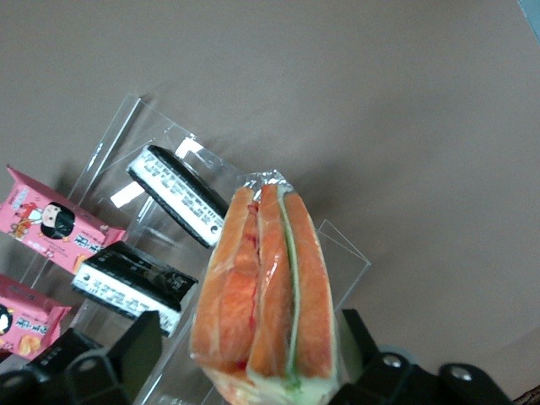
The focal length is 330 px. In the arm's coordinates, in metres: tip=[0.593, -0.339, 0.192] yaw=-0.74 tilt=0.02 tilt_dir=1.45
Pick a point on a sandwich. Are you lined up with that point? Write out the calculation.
Sandwich: pixel (266, 287)
Spot straight below the gripper: (253, 314)
Error right in the image: about 0.007 m
Error up in the image: about 0.024 m
Image right, in the arm's axes = (cos(yaw), sin(yaw)) = (cos(-0.74), sin(-0.74)) = (0.738, -0.674)
Image up, in the arm's axes = (-sin(yaw), cos(yaw)) = (0.674, 0.738)
Move = error right * image right + error up * image up = 0.007 * (0.738, -0.674) + 0.024 * (0.674, 0.738) = (0.021, 0.013) m
New position = tip + move = (0.593, -0.339) + (0.021, 0.013) = (0.614, -0.326) m
Length of the move = sqrt(0.021^2 + 0.013^2) = 0.025 m
Lined up (within 0.02 m)? 0.025 >= 0.02, so no
